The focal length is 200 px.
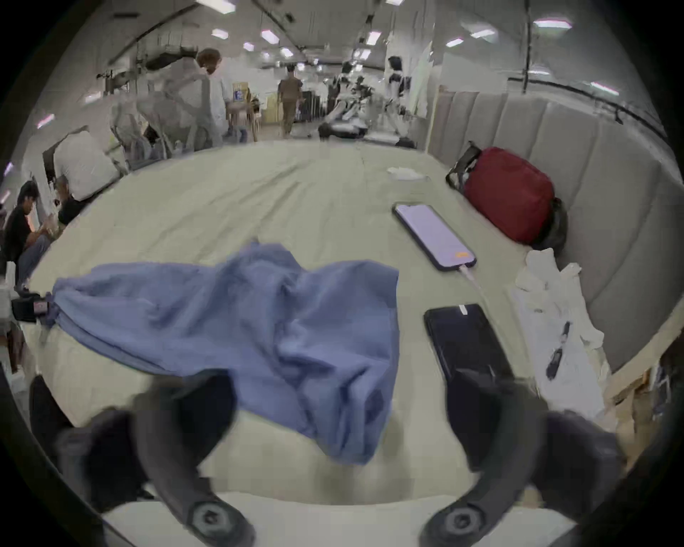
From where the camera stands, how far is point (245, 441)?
0.333ft

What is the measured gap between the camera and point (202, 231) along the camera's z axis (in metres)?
0.27

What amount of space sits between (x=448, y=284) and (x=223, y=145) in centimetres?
155.0

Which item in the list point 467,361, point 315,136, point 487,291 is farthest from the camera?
point 315,136

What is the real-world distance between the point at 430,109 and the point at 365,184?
3.10 m

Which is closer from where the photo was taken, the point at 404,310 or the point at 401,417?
the point at 401,417

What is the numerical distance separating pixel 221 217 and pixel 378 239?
25.9cm

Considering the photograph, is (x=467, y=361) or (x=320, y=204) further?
(x=320, y=204)

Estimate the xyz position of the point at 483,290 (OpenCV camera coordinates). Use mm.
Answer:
(180, 22, 219)

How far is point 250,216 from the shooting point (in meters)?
0.30

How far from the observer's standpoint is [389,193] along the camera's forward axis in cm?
39.5

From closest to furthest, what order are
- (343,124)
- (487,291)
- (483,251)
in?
(487,291) → (483,251) → (343,124)

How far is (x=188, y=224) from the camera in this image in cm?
28.0

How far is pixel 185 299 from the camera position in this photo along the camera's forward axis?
0.18m

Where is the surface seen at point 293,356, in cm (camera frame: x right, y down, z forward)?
(-4.1, 6.8, 15.6)

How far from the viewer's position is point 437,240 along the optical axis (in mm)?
275

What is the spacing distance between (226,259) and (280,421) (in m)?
0.20

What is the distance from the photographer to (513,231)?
30.8 centimetres

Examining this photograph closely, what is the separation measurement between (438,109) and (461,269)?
0.89 m

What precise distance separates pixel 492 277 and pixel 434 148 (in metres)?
0.81

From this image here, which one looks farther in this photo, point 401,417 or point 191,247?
point 191,247

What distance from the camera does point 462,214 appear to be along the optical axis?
36.7cm

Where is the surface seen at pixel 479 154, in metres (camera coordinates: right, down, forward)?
(0.341, -0.297, 0.371)
